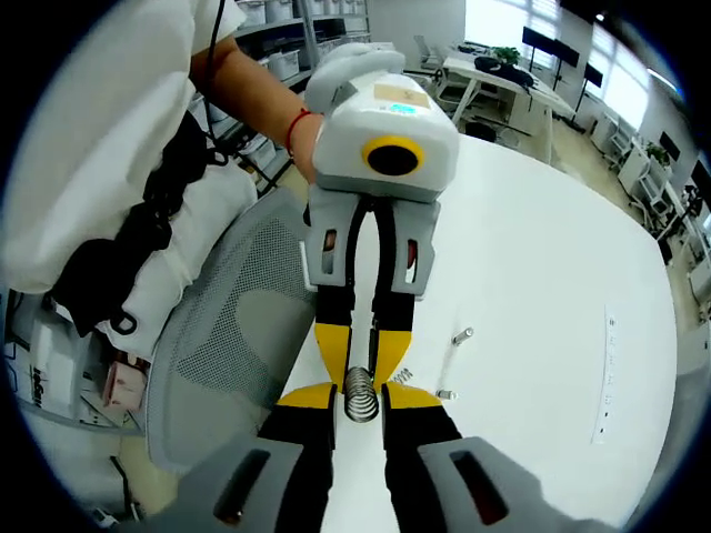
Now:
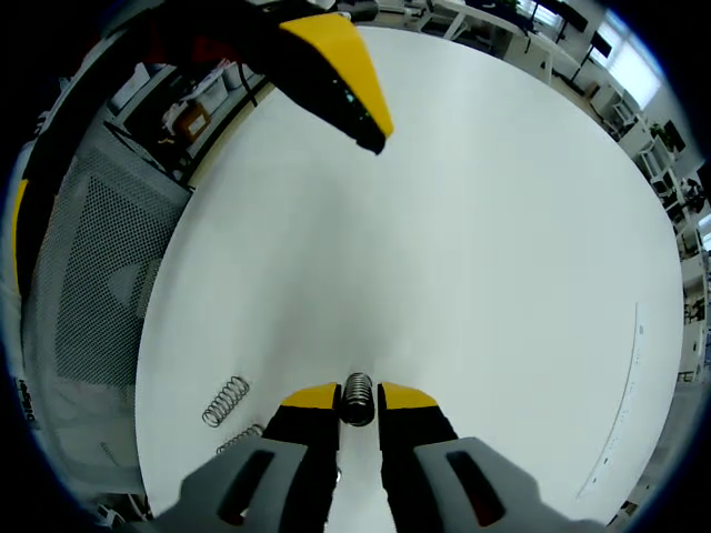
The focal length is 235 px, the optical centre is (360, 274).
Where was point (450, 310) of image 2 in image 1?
[488, 309]
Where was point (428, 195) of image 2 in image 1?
[474, 260]
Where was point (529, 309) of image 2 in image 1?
[524, 308]
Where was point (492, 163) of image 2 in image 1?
[503, 239]
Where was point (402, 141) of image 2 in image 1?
[460, 231]
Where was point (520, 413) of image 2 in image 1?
[528, 359]
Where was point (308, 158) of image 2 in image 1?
hidden
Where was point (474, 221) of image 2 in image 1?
[495, 270]
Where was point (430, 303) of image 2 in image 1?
[480, 306]
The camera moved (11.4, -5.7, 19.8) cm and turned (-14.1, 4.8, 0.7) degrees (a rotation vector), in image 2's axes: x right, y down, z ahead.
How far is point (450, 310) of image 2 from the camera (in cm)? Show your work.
In image 1: (488, 309)
Lens distortion: too large to triangulate
Depth ≈ 15.5 cm
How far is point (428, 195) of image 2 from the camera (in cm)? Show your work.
In image 1: (474, 260)
Lens distortion: too large to triangulate
Depth ≈ 17.7 cm
